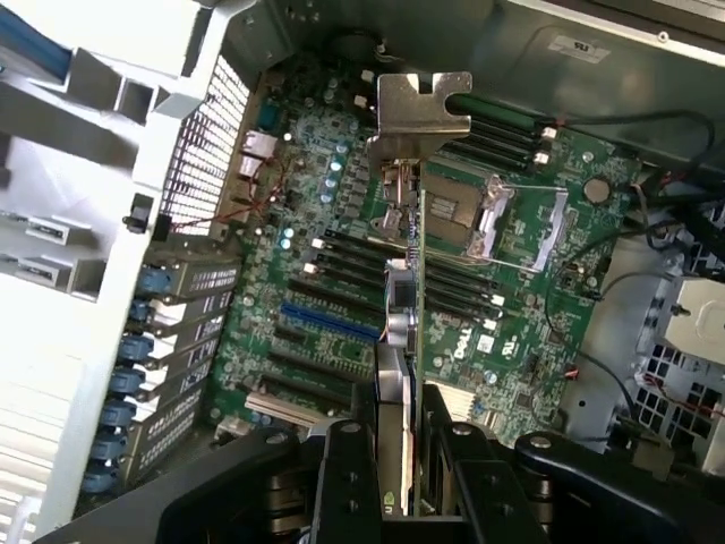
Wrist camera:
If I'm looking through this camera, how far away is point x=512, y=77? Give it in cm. Close to 30.6 centimeters.
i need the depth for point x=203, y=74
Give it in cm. It's about 22.8 centimeters away.
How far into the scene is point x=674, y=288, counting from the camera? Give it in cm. Looks like 28.3 centimeters.
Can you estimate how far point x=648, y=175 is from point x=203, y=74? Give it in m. They're about 0.336 meters apart.
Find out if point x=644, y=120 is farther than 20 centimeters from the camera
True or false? true
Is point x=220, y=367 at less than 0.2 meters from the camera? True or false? false
